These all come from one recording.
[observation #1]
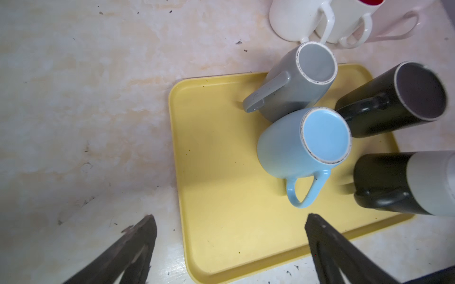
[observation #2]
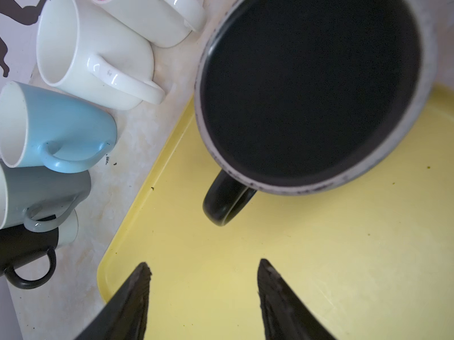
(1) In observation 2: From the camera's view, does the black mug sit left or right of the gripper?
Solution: right
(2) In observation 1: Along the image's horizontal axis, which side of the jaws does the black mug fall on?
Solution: right
